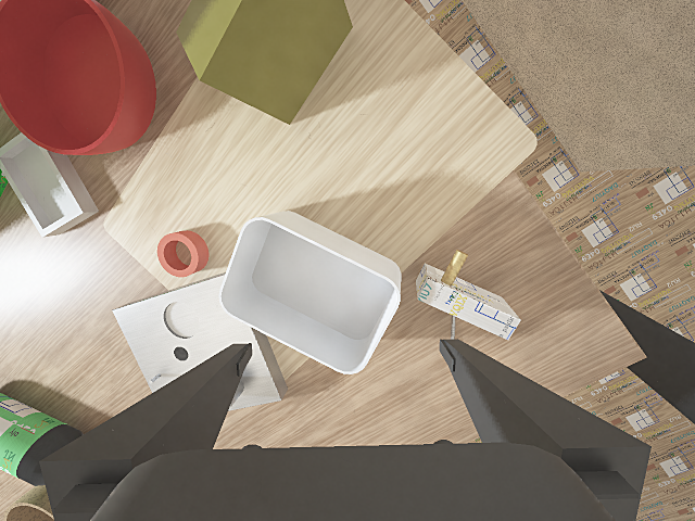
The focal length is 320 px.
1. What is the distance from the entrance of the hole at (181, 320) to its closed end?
3 millimetres
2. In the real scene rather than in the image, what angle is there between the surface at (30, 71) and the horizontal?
78°
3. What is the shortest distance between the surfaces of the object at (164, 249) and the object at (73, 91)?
94 millimetres
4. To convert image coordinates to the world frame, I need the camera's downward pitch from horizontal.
73°
